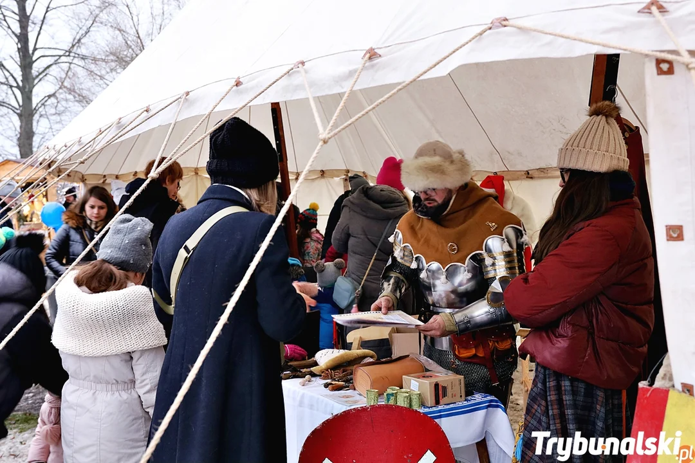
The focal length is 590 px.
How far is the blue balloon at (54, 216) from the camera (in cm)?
635.9
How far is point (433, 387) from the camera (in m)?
2.113
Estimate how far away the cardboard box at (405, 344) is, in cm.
260.4
